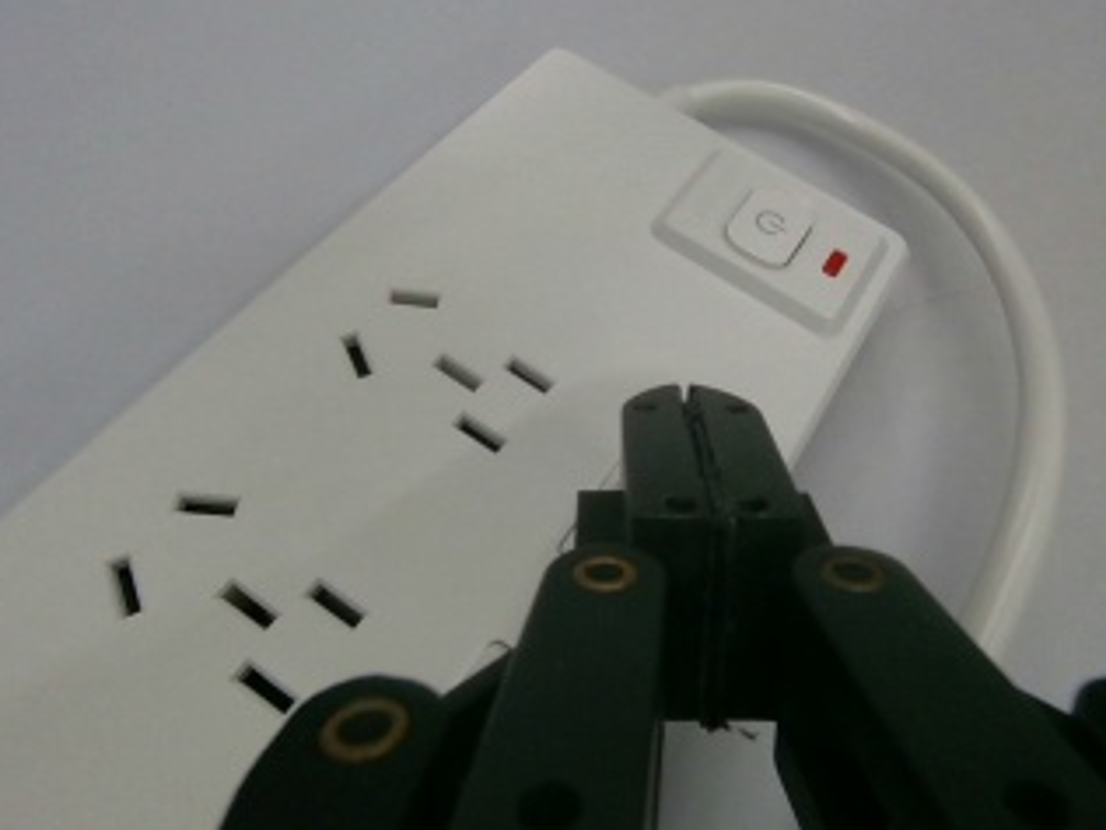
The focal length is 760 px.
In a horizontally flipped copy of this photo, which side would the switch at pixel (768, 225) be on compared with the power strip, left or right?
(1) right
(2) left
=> 2
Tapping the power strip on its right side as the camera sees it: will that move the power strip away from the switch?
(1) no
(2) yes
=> 2
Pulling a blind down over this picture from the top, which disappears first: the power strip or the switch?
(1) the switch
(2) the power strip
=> 1
